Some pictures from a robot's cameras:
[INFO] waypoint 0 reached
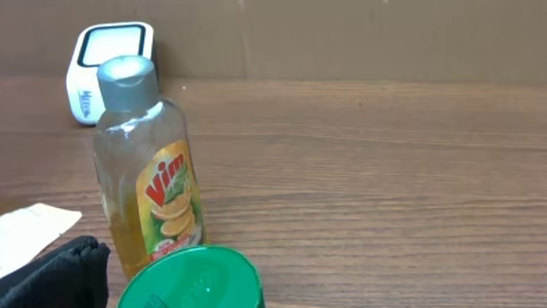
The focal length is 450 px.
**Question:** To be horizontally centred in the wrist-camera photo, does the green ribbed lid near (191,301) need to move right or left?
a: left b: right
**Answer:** b

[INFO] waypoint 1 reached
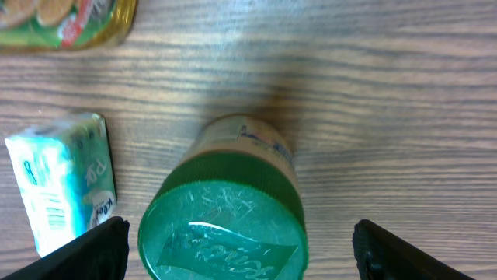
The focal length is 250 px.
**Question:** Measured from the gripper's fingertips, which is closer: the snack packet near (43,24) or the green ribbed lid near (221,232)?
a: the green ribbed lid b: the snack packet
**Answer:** a

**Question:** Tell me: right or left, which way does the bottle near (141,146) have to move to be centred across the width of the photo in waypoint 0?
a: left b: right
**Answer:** b

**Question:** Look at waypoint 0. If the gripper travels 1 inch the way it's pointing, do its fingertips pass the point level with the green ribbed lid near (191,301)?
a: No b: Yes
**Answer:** a

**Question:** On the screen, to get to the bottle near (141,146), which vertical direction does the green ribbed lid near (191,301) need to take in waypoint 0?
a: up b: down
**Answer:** a

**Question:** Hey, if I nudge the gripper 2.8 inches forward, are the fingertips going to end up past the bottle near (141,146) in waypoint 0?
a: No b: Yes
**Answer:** a

